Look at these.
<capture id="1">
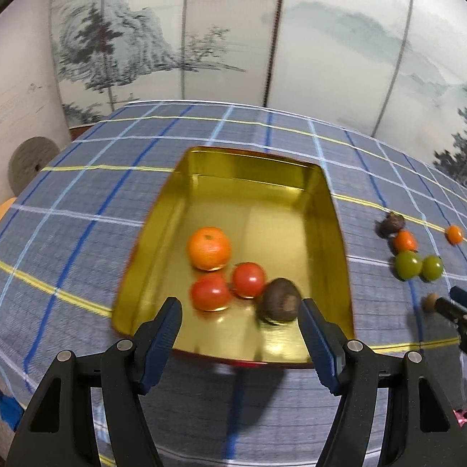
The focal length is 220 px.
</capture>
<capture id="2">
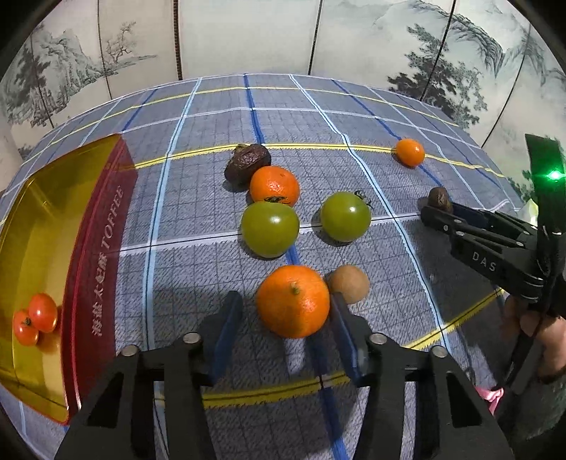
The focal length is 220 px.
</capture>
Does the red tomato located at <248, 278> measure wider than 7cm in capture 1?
no

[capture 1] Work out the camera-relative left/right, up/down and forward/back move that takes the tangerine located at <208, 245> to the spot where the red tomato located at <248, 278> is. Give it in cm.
3.4cm right; 2.7cm down; 1.1cm back

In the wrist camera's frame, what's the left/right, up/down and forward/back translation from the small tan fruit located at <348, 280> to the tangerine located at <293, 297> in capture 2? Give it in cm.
3.3cm left; 0.4cm down; 2.0cm back

